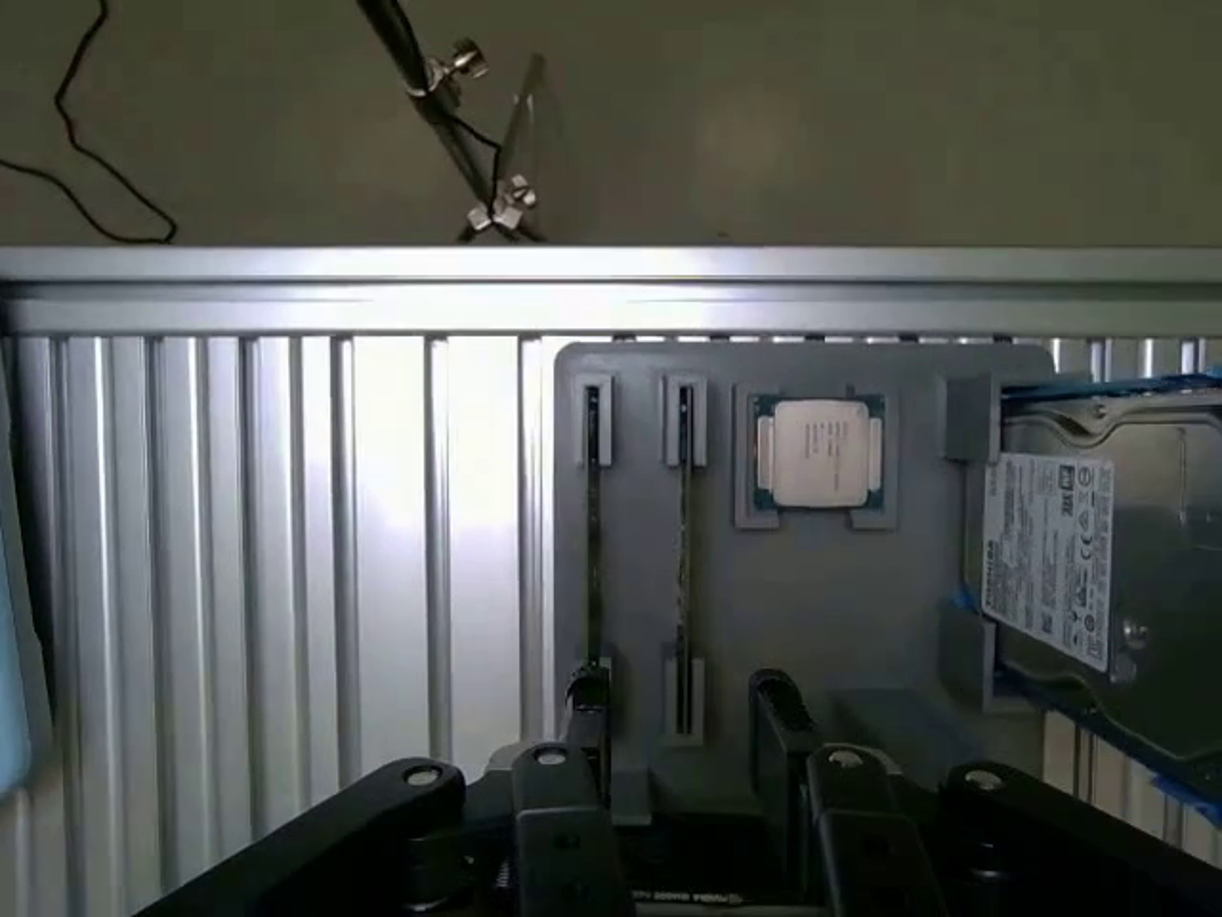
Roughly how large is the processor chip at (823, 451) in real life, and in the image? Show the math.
Real size ≈ 4.9 cm
Opposite edges: (757, 451), (881, 451)
Apparent size = 881 - 757 = 124 px
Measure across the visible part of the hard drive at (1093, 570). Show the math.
Real size ≈ 10.4 cm
Opposite edges: (1093, 386), (1093, 730)
Apparent size = 730 - 386 = 344 px
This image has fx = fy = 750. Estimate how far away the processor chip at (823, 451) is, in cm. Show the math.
Distance = focal length × real size / apparent size = 750 × 4.9 / 124 = 29.6 cm
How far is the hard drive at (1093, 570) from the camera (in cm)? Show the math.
Distance = focal length × real size / apparent size = 750 × 10.4 / 344 = 22.7 cm
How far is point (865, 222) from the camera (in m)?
1.155
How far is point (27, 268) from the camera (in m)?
0.308
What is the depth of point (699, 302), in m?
0.313
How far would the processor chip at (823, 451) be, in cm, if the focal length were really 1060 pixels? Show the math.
Distance = focal length × real size / apparent size = 1060 × 4.9 / 124 = 41.9 cm
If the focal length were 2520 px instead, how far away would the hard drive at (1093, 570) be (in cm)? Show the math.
Distance = focal length × real size / apparent size = 2520 × 10.4 / 344 = 76.2 cm
